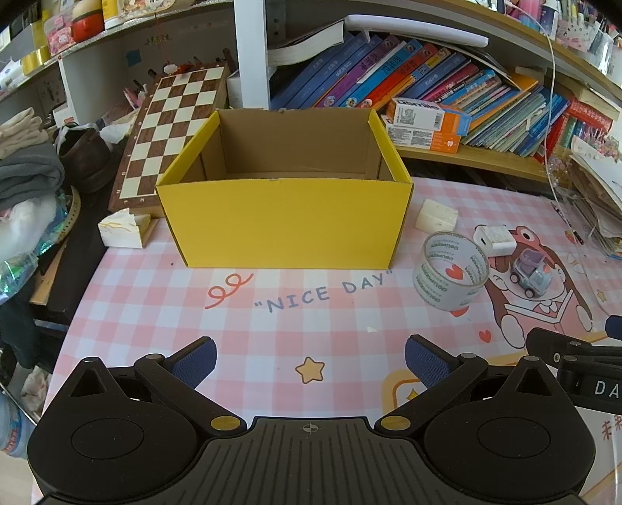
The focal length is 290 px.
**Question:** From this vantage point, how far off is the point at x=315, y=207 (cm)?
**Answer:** 25.9cm

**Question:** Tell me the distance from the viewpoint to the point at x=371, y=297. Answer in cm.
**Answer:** 30.1cm

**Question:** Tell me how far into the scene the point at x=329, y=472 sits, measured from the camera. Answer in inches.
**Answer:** 1.8in

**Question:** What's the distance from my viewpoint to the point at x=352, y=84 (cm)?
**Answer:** 42.4cm

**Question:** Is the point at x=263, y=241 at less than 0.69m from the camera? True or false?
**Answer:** true

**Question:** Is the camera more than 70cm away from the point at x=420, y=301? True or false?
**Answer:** false

